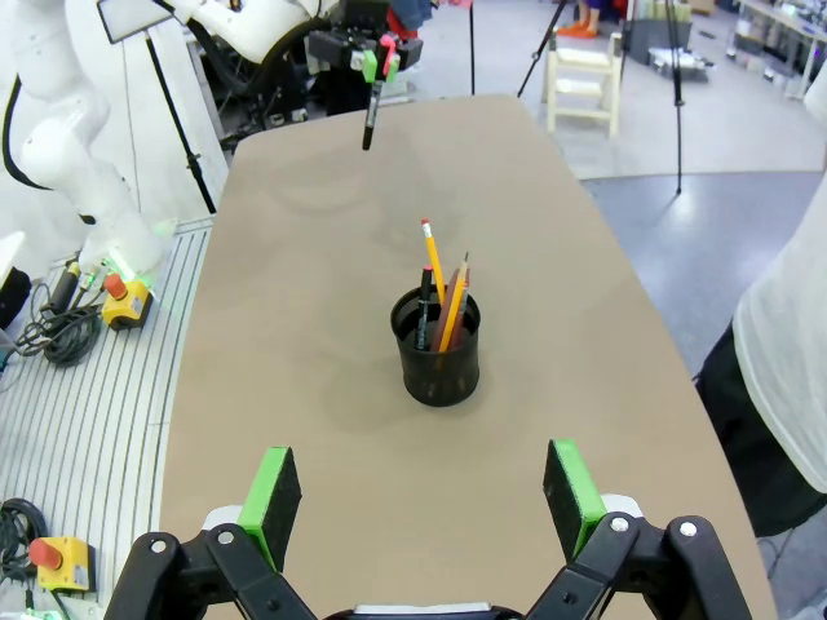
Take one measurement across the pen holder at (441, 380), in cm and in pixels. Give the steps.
Actual span ≈ 12.1 cm
Edge pixels: (435, 286), (435, 406)
Apparent span = 406 − 286 = 120 px
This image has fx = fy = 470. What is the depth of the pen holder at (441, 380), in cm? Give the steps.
Distance = focal length × actual span ÷ apparent span = 470 × 12.1 ÷ 120 = 47.4 cm
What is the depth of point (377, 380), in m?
0.509
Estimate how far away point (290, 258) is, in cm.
65.0
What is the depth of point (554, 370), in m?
0.494
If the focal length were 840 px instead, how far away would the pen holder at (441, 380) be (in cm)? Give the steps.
Distance = focal length × actual span ÷ apparent span = 840 × 12.1 ÷ 120 = 84.7 cm
